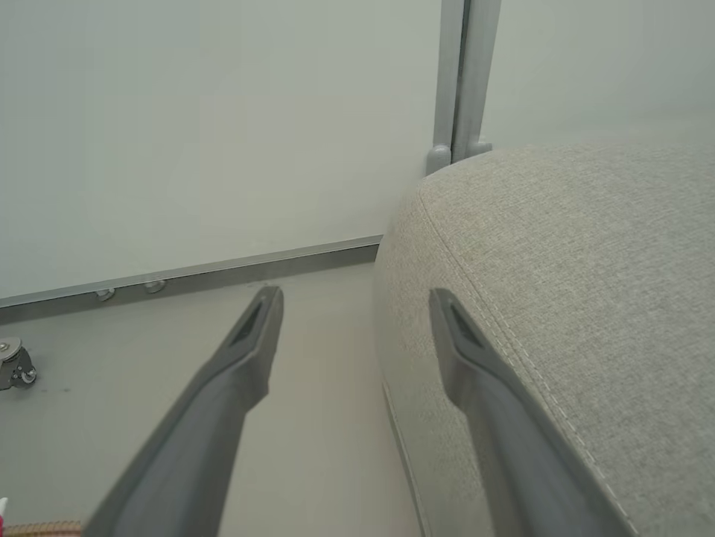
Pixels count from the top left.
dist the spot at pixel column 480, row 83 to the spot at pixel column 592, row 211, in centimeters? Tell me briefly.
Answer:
My estimate is 39.5 centimeters.
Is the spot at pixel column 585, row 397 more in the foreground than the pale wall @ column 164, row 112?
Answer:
yes
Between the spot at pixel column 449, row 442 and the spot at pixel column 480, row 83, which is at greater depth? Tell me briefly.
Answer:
The more distant is the spot at pixel column 480, row 83.
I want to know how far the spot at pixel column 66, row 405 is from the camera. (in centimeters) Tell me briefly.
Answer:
It's 55.0 centimeters away.
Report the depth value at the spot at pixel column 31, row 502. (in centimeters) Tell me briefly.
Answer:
I'd estimate 44.4 centimeters.
